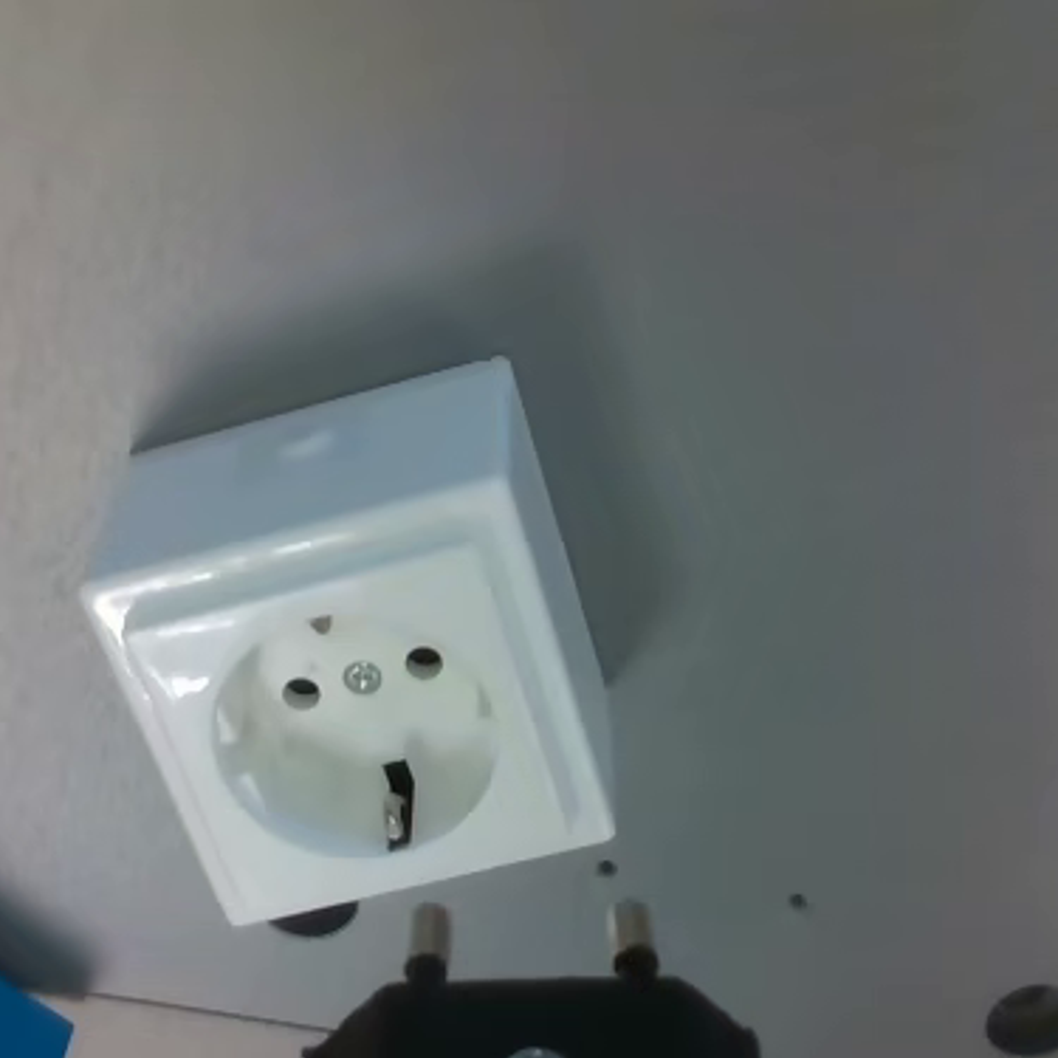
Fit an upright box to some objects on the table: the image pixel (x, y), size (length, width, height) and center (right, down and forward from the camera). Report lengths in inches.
white power socket: [348, 641], [2.4, 2.3, 2.0], [-0.9, 0.6, 9.9] in

